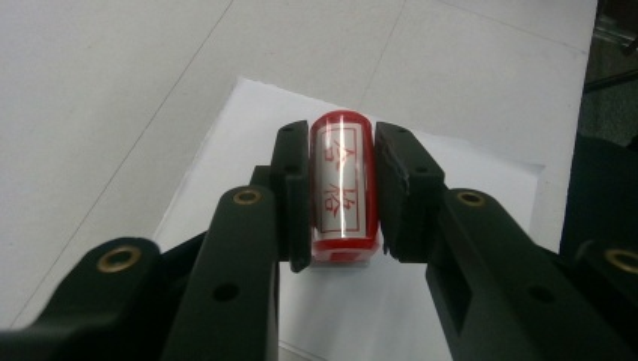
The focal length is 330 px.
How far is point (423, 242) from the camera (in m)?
0.09
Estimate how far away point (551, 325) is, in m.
0.05
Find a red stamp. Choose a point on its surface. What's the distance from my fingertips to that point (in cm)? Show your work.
Where the fingertips would meet: at (333, 166), depth ≈ 10.8 cm
Red stamp: at (342, 184), depth ≈ 9.7 cm
Forward = object depth − fingertip depth = 9.7 − 10.8 = -1.1 cm
Right of the fingertips ≈ 0.2 cm
Down from the fingertips ≈ 0.6 cm
Distance = √(forward² + right² + down²) = √((-1.1)² + 0.2² + 0.6²) = 1.3 cm
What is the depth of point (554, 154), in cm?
16.3
